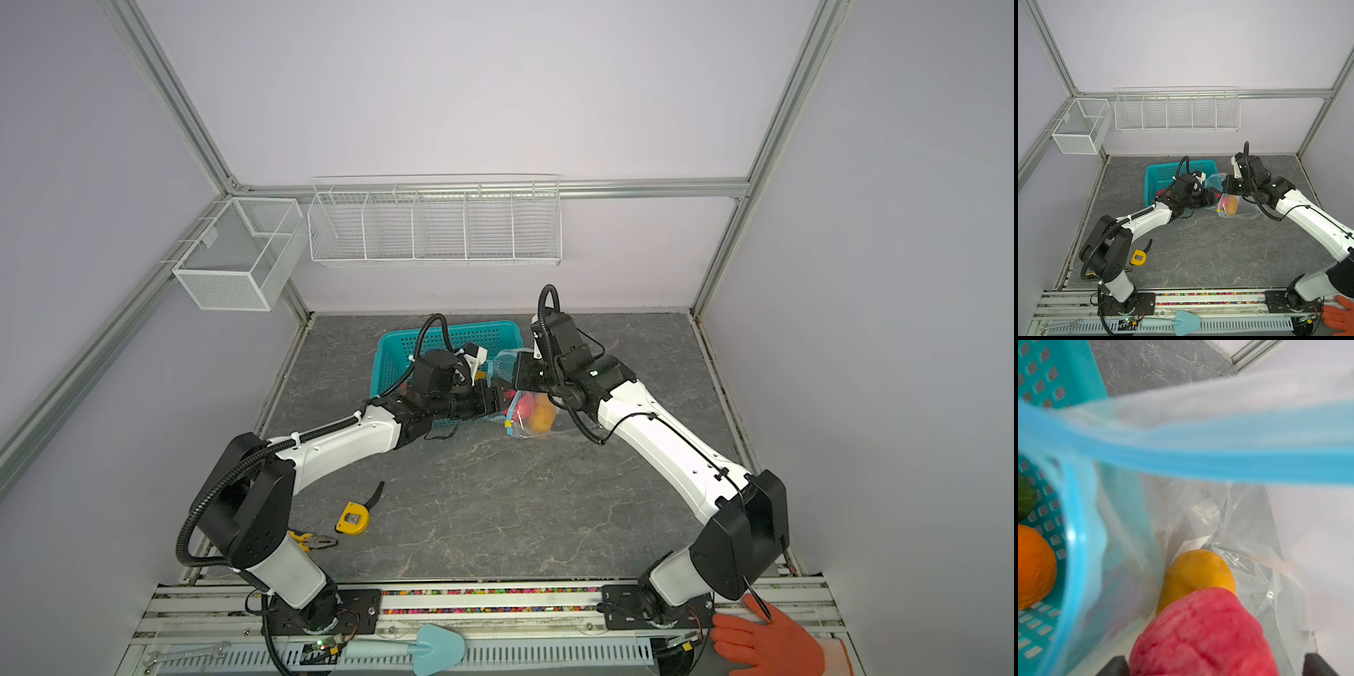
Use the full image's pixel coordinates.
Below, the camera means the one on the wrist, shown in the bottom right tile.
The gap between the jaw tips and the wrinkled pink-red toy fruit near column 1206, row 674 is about 1.8 centimeters.
